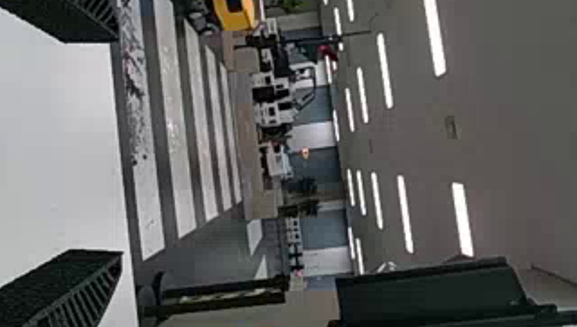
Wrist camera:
Prompt: The spot at pixel (x=491, y=248) and the spot at pixel (x=511, y=317): which of them is farther from the lens?
Response: The spot at pixel (x=491, y=248).

Prompt: How far off is the spot at pixel (x=215, y=206) from whoever took this picture?
Response: 4.65 metres.

Prompt: How far back is the spot at pixel (x=393, y=161) relative to the spot at pixel (x=161, y=71), as seen by the camera?
Response: 3.70 metres.

Prompt: From the camera's point of view, which is nearer: the spot at pixel (x=558, y=248) or the spot at pixel (x=478, y=190)?
Response: The spot at pixel (x=558, y=248).

